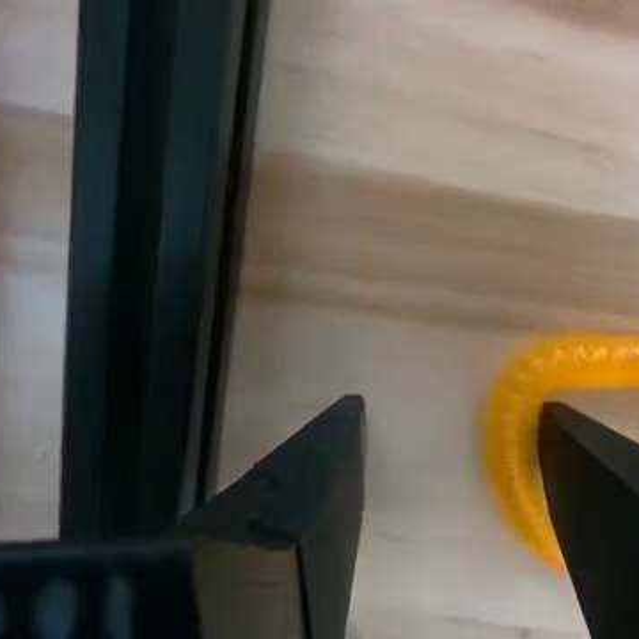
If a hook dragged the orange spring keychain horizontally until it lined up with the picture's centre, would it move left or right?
Left
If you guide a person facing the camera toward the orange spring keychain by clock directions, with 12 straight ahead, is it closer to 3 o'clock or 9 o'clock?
9 o'clock
